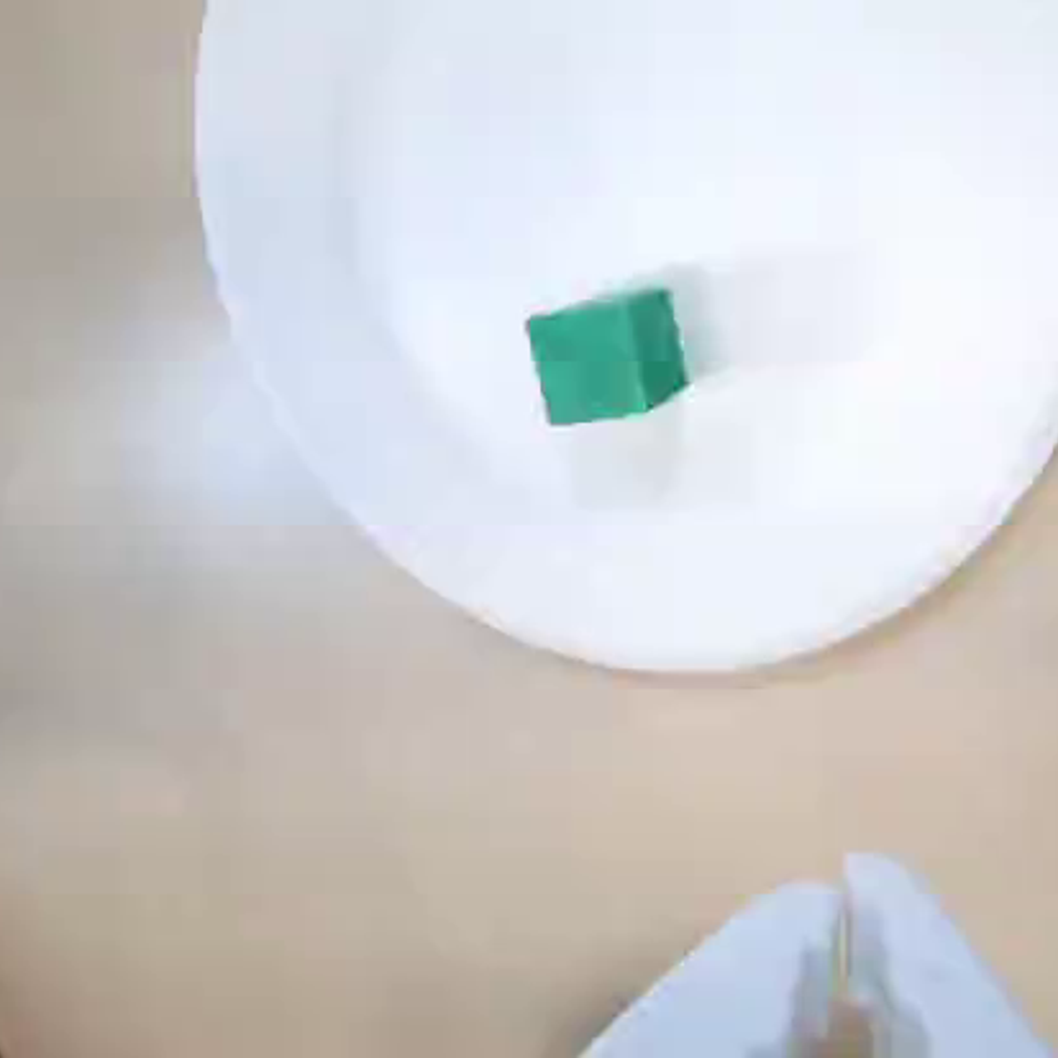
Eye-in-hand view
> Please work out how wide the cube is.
0.031m
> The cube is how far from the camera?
0.177m
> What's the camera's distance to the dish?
0.161m
